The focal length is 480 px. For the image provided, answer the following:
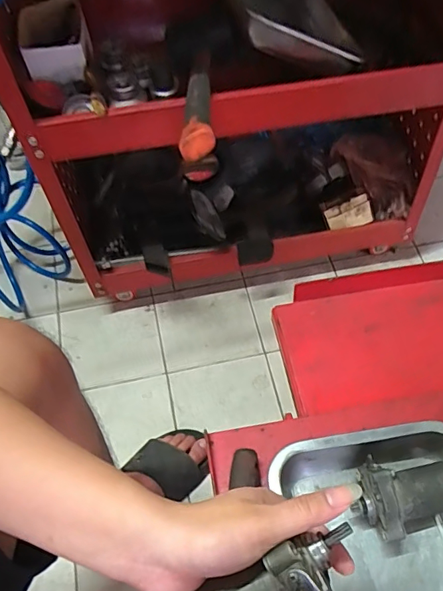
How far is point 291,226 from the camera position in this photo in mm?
1038

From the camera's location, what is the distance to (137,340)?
3.288ft

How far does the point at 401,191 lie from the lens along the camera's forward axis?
38.21 inches

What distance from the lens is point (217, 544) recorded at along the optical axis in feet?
0.820

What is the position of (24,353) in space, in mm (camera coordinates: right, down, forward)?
(-154, 52, 399)

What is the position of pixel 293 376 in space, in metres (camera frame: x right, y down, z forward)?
(0.088, 0.102, 0.568)

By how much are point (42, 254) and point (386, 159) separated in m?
0.742

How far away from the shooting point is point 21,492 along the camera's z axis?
0.272m

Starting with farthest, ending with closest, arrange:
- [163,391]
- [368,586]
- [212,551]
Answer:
[163,391], [368,586], [212,551]

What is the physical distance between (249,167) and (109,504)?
3.136 ft

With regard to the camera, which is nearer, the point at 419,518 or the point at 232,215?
the point at 419,518

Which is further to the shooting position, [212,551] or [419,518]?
[419,518]

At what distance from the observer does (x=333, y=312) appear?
623 millimetres

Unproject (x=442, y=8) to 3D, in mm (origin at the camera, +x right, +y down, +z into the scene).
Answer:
(358, -435, 865)

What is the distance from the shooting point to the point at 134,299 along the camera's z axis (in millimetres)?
1068

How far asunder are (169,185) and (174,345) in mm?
302

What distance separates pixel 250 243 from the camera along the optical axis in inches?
37.05

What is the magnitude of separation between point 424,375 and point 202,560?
403 mm

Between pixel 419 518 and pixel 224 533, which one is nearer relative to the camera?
pixel 224 533

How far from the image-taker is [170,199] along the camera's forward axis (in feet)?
3.368

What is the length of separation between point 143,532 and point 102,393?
2.307 feet

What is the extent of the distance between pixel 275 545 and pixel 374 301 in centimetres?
42.7

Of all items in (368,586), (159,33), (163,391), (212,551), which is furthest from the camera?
(159,33)
